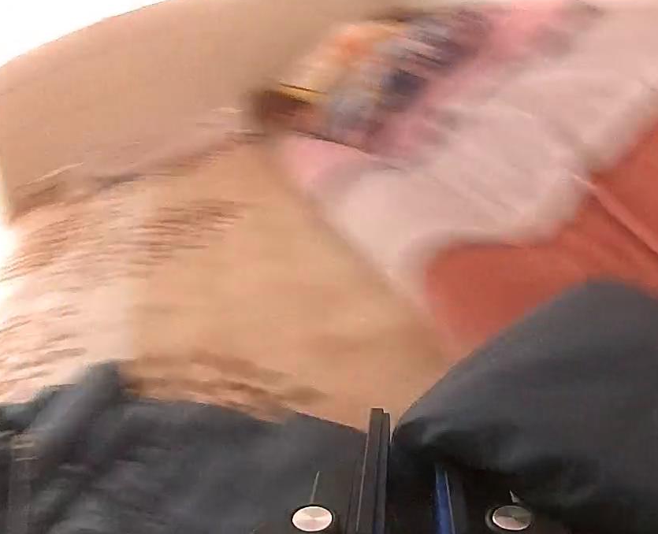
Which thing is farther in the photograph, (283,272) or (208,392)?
(283,272)

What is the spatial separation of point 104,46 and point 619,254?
188.2cm

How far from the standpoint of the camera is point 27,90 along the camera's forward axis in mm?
1584

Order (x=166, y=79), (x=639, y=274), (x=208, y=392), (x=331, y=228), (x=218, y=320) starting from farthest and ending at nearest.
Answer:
1. (x=166, y=79)
2. (x=331, y=228)
3. (x=218, y=320)
4. (x=208, y=392)
5. (x=639, y=274)

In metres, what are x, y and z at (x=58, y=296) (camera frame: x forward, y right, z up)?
(0.799, -0.500, -0.041)

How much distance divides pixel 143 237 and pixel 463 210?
0.67 m

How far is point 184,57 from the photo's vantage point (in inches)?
66.86

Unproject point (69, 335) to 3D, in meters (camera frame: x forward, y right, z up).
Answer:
(0.658, -0.394, -0.091)

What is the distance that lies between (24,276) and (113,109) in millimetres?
949

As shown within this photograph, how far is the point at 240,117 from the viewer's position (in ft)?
5.55

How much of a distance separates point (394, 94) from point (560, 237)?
57.4 centimetres

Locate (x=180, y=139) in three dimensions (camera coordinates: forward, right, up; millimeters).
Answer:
(1616, -527, 445)

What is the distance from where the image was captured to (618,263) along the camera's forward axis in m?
0.38

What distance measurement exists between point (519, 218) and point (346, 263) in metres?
0.25

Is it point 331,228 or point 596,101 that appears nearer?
point 596,101

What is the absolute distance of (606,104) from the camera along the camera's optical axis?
0.51 m

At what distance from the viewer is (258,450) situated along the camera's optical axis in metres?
0.33

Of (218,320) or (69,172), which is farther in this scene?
(69,172)

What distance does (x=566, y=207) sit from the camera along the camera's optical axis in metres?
0.47

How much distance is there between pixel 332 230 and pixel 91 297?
0.42 meters

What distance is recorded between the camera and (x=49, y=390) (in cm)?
49.8

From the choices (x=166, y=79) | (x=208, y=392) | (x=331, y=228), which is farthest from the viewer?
(x=166, y=79)

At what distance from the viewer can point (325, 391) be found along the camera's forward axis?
17.63 inches
